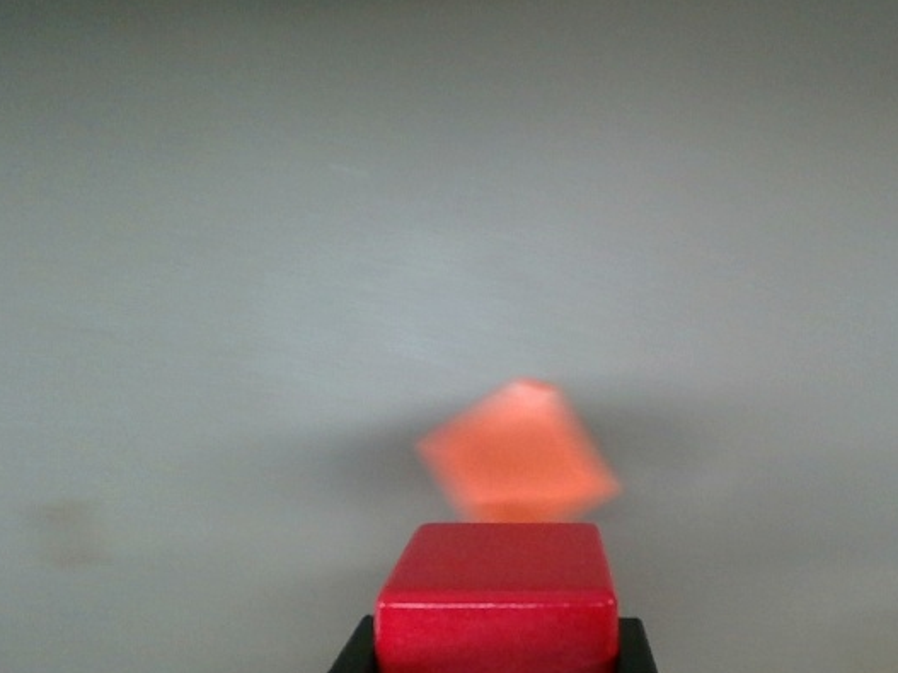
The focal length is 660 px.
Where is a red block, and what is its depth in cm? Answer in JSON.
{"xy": [495, 653], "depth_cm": 13.8}
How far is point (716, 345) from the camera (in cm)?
30.5
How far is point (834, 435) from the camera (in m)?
0.312
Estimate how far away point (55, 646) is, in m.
0.286
